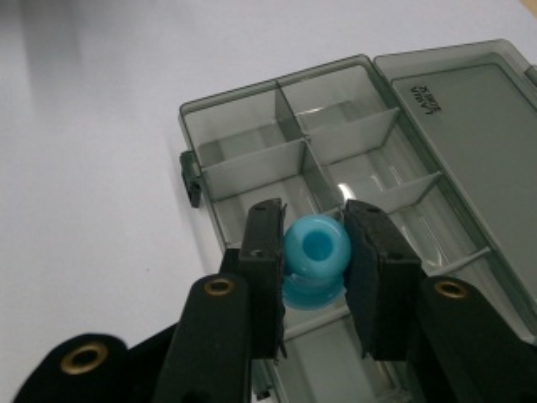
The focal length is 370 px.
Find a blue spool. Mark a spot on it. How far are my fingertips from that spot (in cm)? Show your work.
Where the fingertips would meet: pixel (305, 222), depth ≈ 11.2 cm
Blue spool: pixel (318, 242), depth ≈ 9.7 cm
Ahead = object depth - fingertip depth = 9.7 - 11.2 = -1.5 cm
Right of the fingertips ≈ 0.2 cm
Down from the fingertips ≈ 0.4 cm
Total distance = sqrt(ahead^2 + right^2 + down^2) = sqrt((-1.5)^2 + 0.2^2 + 0.4^2) = 1.6 cm
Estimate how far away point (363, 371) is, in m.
0.20
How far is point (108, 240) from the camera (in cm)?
23.2
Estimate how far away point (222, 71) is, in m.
0.29
